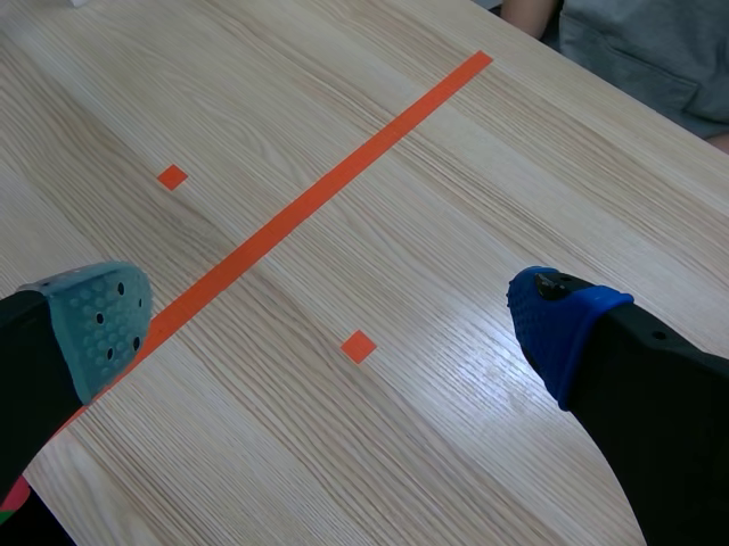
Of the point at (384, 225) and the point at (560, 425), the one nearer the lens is the point at (560, 425).
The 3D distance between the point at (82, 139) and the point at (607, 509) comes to 20.2 inches.
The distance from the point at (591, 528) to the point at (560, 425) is 2.6 inches.
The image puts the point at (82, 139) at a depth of 15.5 inches.
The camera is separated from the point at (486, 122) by 17.1 inches.
